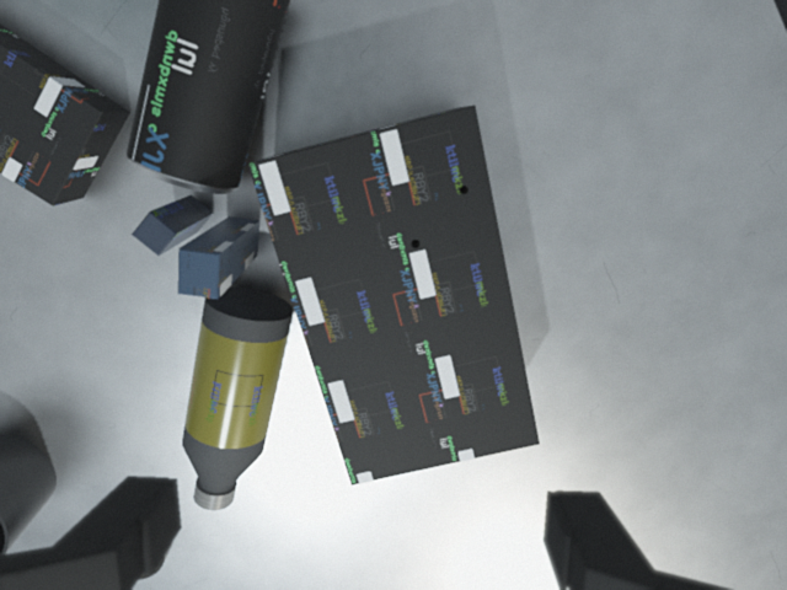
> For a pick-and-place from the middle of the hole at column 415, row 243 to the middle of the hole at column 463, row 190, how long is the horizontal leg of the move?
40 millimetres.
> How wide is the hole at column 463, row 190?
5 millimetres.
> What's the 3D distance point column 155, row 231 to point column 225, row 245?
43 millimetres.
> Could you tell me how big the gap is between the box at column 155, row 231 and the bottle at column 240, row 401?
37 millimetres.
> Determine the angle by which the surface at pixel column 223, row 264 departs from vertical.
2°.
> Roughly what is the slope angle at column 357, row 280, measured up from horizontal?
0°.
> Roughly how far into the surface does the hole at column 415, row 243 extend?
9 millimetres.
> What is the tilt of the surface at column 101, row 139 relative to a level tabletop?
90°.
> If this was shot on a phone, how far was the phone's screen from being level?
18°.
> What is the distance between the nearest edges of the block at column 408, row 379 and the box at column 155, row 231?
52 millimetres.
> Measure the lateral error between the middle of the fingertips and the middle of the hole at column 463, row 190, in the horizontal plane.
64 millimetres.
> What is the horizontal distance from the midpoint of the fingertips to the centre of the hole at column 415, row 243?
25 millimetres.
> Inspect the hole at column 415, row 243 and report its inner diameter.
5 millimetres.
